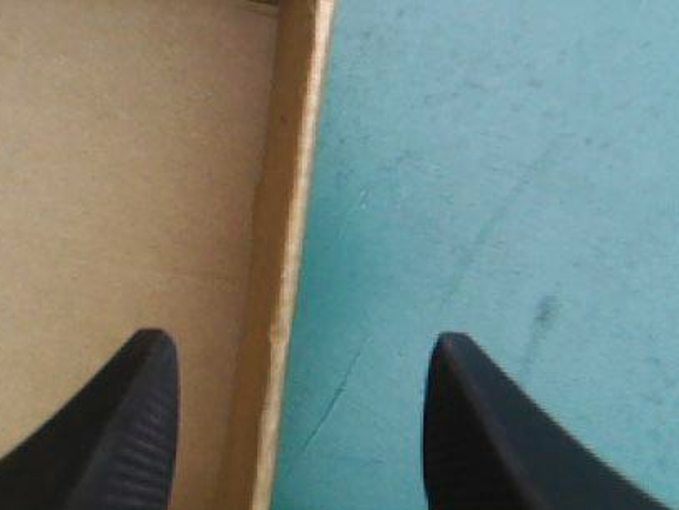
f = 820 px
(1) The spot at pixel (145, 201) or the spot at pixel (503, 427), farther from camera?
Solution: Between the spot at pixel (145, 201) and the spot at pixel (503, 427), the more distant from the lens is the spot at pixel (145, 201).
(2) Please report the distance between the lens and the spot at pixel (229, 326).
Solution: In this image, the depth of the spot at pixel (229, 326) is roughly 27.1cm.
(3) For this image, determine the depth of the spot at pixel (508, 44).
Solution: Looking through the camera, the spot at pixel (508, 44) is about 27.2cm away.
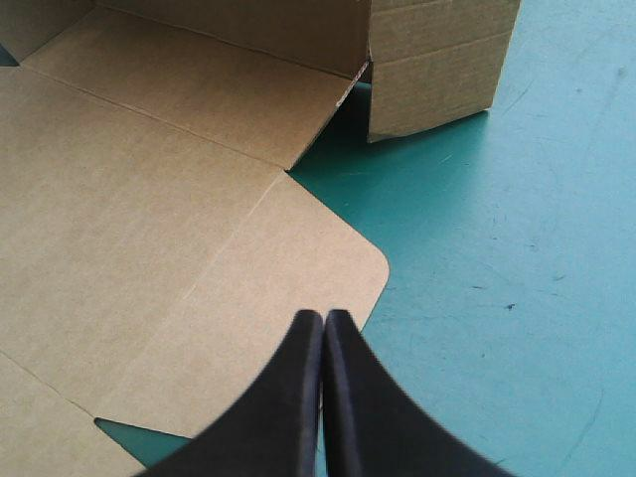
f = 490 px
(4) The spot at pixel (455, 117) or the spot at pixel (124, 321), farther from camera?
Solution: Between the spot at pixel (455, 117) and the spot at pixel (124, 321), the more distant from the lens is the spot at pixel (455, 117).
(5) Please report the distance between the lens and the spot at pixel (177, 146).
Solution: In this image, the depth of the spot at pixel (177, 146) is roughly 34.9cm.
(6) For this image, determine the depth of the spot at pixel (236, 323).
Solution: Looking through the camera, the spot at pixel (236, 323) is about 27.1cm away.
